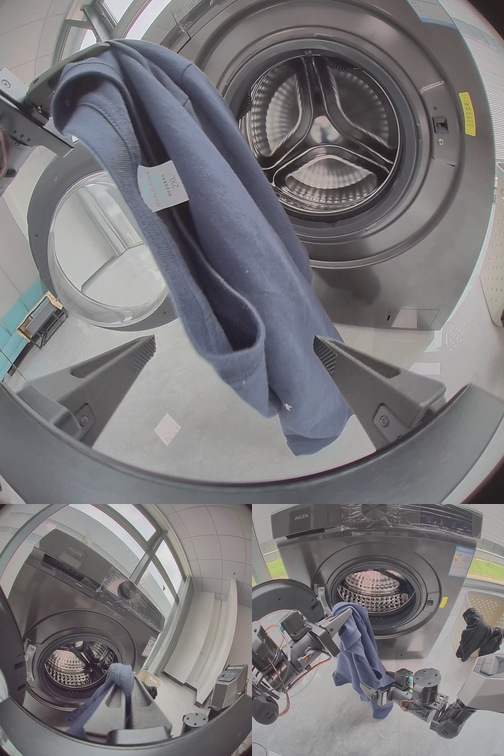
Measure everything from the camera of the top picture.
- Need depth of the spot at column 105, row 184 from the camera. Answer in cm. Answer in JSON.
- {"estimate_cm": 22}
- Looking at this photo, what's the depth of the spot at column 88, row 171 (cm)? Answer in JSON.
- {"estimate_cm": 20}
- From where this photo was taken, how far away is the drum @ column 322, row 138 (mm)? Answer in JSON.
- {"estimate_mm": 414}
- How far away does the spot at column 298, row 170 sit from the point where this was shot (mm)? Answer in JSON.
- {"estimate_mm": 523}
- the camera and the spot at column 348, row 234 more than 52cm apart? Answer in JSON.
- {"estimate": false}
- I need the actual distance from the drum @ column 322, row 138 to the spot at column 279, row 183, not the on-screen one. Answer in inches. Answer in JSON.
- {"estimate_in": 9}
